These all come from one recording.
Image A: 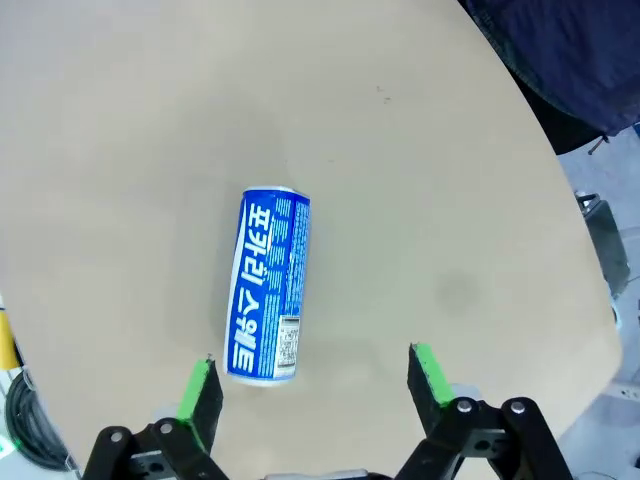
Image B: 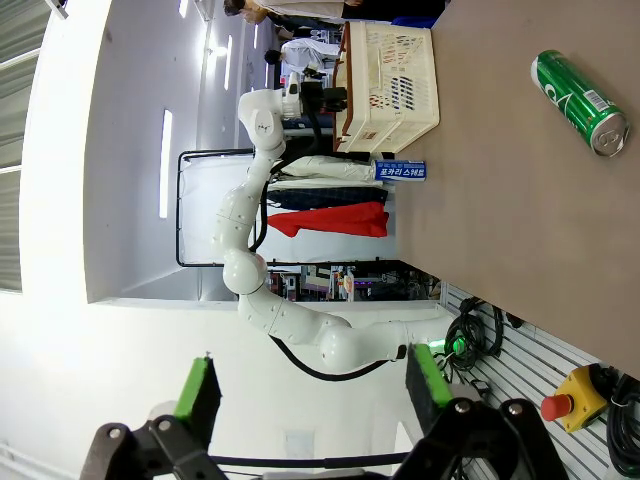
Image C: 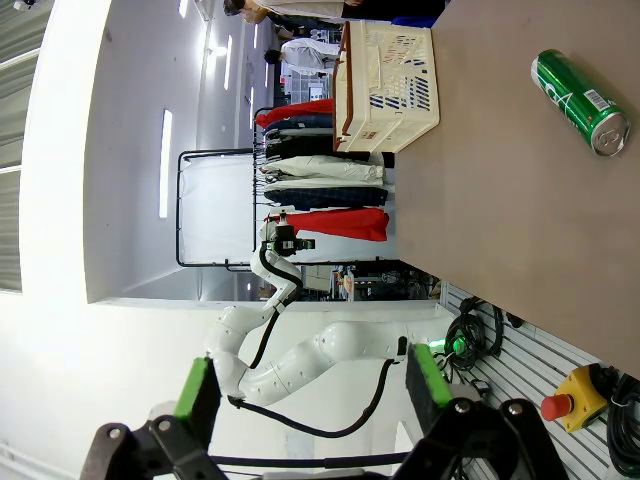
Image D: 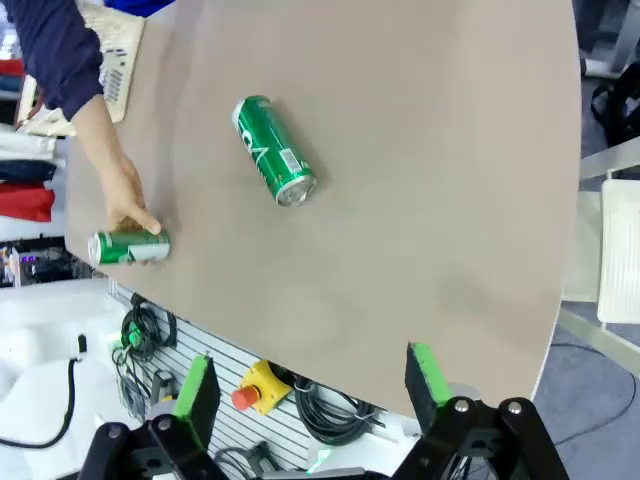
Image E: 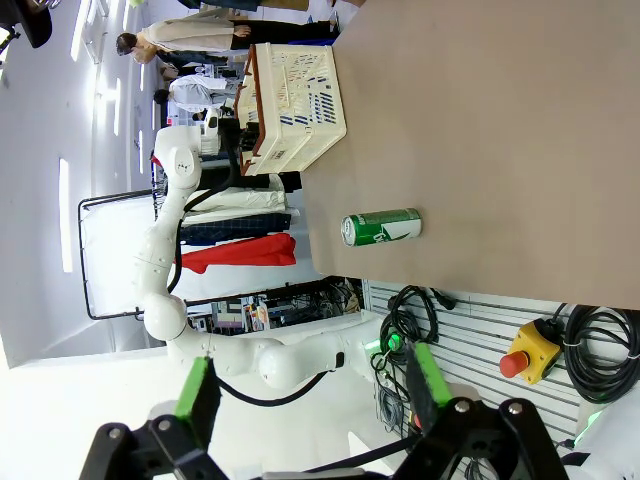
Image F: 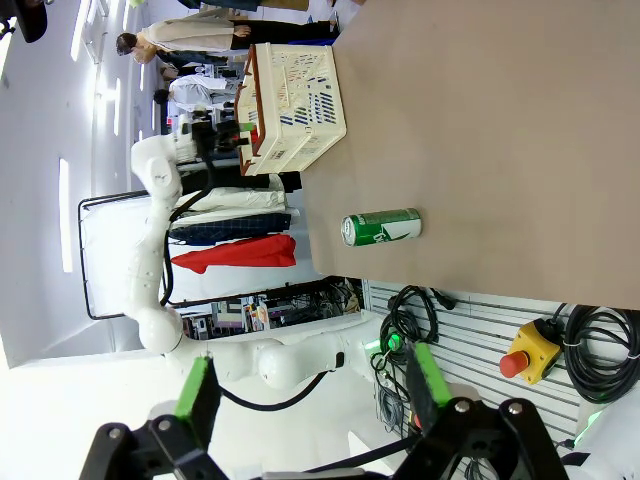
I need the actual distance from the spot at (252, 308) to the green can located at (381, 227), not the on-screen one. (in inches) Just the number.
118.5
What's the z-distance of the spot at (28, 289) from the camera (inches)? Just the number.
77.7
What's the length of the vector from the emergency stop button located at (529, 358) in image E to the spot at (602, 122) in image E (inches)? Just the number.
14.9
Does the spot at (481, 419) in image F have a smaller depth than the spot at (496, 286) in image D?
yes
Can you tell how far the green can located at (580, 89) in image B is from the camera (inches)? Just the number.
9.8
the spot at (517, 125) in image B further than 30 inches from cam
no
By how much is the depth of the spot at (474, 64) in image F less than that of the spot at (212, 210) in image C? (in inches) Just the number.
93.8
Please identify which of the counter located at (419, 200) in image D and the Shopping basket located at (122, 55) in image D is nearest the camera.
counter
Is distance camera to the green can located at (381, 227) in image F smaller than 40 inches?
yes
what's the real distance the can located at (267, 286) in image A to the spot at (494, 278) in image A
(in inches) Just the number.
8.6
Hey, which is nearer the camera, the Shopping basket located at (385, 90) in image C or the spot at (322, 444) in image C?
Shopping basket located at (385, 90) in image C
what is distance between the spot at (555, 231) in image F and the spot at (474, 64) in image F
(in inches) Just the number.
9.7
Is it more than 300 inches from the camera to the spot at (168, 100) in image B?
no
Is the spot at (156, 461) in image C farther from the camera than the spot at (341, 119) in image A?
no
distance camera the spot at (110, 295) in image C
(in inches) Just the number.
91.3
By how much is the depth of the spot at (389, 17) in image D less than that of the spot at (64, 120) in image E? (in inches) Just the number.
96.1
